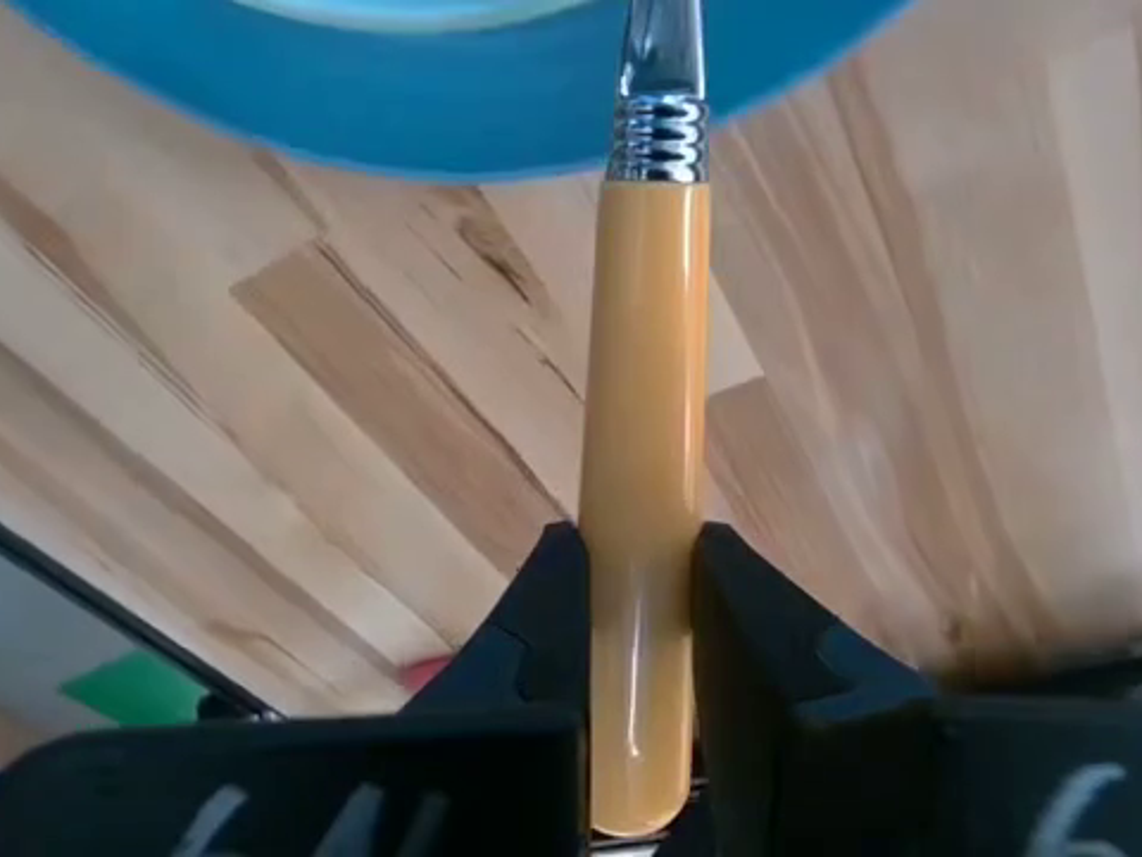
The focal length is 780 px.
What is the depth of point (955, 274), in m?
0.210
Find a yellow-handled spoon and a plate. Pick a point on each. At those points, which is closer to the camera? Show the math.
Yellow-handled spoon: at (643, 429), depth: about 9.6 cm
Plate: at (469, 105), depth: about 16.8 cm
Depths: 9.6 < 16.8
Answer: yellow-handled spoon
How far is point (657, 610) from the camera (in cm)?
9.8
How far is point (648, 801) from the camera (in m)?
0.101
